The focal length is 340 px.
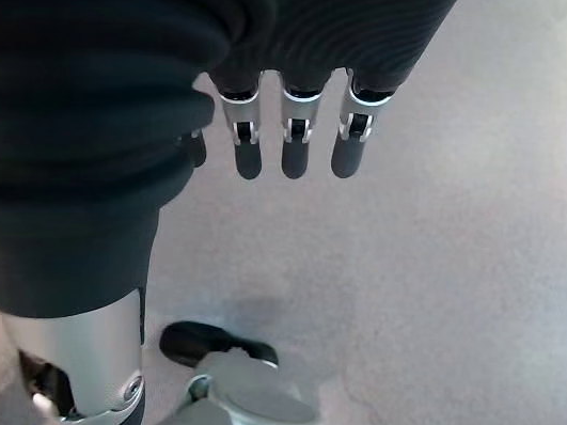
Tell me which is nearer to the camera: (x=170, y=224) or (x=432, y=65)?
(x=170, y=224)

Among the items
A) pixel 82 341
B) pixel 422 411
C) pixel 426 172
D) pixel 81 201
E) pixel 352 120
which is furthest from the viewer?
pixel 426 172

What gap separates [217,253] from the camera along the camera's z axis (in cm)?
57.4

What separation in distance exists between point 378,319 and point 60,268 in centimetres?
54.8

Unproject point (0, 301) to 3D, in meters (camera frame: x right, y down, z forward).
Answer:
(-0.066, 0.021, 0.073)

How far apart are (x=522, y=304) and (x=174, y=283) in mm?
572

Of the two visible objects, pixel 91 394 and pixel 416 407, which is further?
pixel 416 407

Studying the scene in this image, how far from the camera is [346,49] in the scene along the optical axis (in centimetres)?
9.3

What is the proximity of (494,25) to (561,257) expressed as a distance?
44.8 centimetres

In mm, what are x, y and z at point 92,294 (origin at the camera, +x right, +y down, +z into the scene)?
(-47, 20, 79)

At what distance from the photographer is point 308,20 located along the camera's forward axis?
0.081m

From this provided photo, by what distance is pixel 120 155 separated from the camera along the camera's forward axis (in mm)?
63

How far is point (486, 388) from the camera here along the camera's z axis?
0.526 meters

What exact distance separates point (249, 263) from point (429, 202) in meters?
0.329

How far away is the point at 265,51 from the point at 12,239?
72mm

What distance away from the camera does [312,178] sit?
24.18 inches

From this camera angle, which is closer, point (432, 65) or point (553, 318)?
point (553, 318)

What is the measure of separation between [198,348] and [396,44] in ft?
1.624

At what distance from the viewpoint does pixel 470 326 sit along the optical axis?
55.2 centimetres

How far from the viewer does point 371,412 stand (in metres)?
0.512

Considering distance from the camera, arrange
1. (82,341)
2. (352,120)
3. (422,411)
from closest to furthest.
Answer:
(82,341) → (352,120) → (422,411)

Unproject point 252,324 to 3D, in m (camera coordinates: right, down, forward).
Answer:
(-0.051, 0.186, 0.544)

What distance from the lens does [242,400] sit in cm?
23.2
